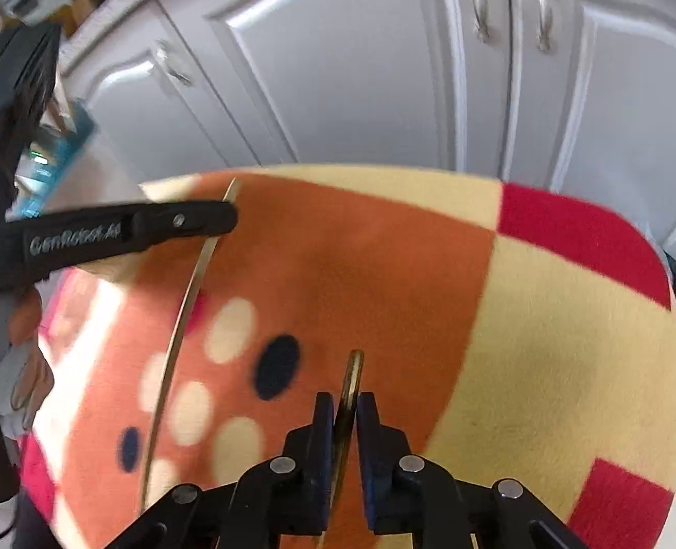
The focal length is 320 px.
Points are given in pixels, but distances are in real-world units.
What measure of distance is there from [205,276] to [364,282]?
0.113 m

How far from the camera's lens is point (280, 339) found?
168 millimetres

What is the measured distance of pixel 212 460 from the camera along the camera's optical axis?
14.2cm

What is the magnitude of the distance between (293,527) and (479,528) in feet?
0.155

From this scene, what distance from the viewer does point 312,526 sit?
0.057 m

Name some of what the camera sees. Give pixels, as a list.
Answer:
- thin gold-coloured metal utensil (350, 374)

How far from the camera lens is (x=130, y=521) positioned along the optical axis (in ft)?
0.425

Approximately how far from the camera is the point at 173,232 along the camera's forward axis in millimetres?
135

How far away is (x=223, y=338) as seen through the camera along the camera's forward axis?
17.9cm

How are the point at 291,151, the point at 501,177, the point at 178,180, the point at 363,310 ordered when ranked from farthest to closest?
1. the point at 291,151
2. the point at 501,177
3. the point at 178,180
4. the point at 363,310

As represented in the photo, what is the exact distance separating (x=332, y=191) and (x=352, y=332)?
103mm

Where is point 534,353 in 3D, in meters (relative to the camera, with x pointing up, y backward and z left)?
(-0.035, -0.129, -0.095)

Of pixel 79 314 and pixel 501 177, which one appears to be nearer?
pixel 79 314

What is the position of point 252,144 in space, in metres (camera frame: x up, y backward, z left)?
(0.253, -0.555, 0.161)

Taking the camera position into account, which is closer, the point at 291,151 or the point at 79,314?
the point at 79,314

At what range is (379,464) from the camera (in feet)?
0.243

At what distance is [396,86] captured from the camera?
0.377 metres

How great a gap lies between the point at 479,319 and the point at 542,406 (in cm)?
5.4
